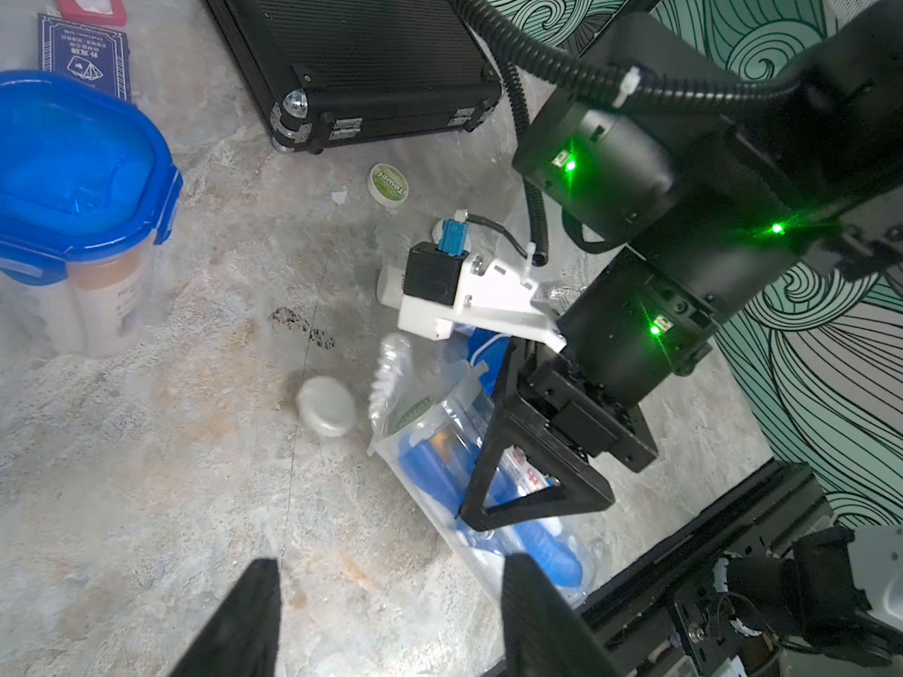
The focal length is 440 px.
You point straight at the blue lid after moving 14.1 centimeters left and 5.9 centimeters up.
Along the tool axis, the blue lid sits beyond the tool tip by 12.7 centimeters.
